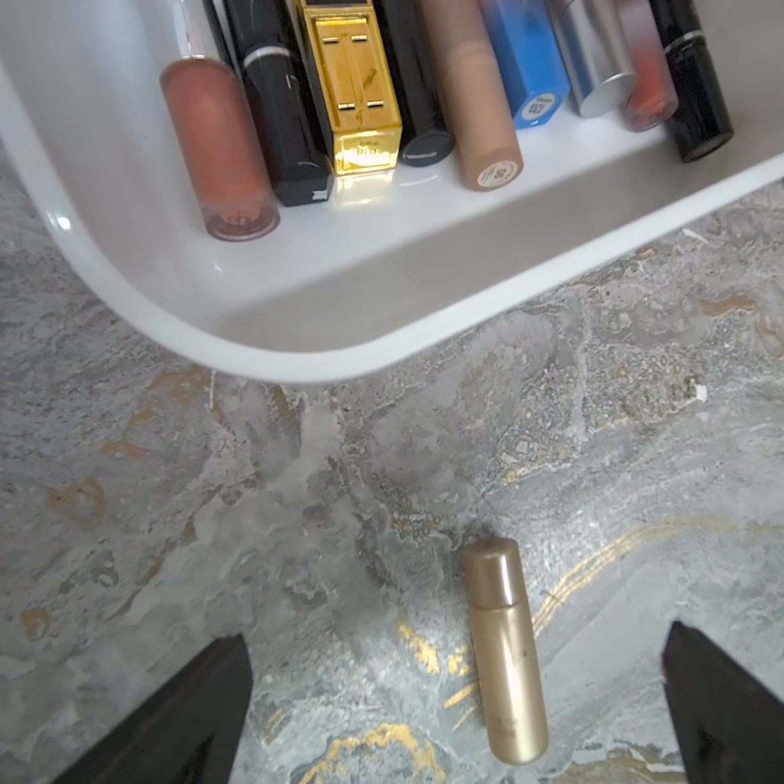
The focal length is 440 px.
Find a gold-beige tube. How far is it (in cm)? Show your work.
Location: (503, 638)
Opposite edges: (475, 656), (535, 647)
Span in the image = √((535 − 475)² + (656 − 647)²) = 61 px
Real span ≈ 2.0 cm
Depth = focal length × real span / span in the image = 440 × 2.0 / 61 = 14.4 cm
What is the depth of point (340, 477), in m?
0.15
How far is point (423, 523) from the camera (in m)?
0.16
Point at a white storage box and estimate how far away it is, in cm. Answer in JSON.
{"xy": [377, 273], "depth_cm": 15.8}
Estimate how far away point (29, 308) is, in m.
0.13
